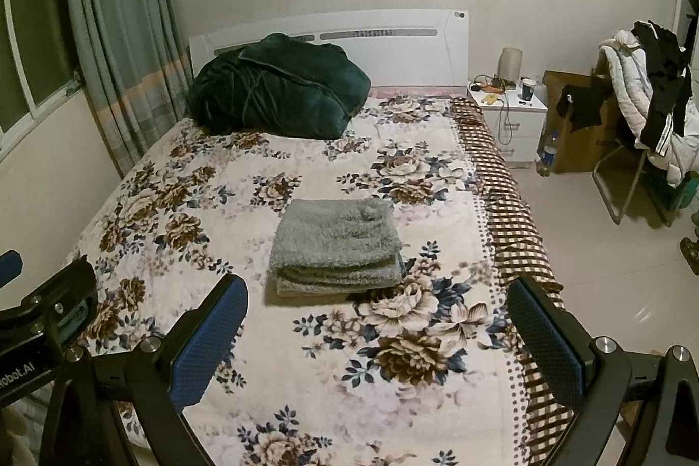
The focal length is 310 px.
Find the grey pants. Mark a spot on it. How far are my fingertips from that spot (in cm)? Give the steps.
Where the fingertips would meet: pixel (381, 273), depth ≈ 12.9 cm
Grey pants: pixel (336, 245), depth ≈ 69.1 cm
Forward = object depth - fingertip depth = 69.1 - 12.9 = 56.2 cm
Right of the fingertips ≈ -9.6 cm
Down from the fingertips ≈ 9.4 cm
Straight-line distance = sqrt(forward^2 + right^2 + down^2) = sqrt(56.2^2 + (-9.6)^2 + 9.4^2) = 57.8 cm
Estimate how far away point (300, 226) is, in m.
0.737
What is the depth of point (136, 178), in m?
1.118
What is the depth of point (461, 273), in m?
0.762
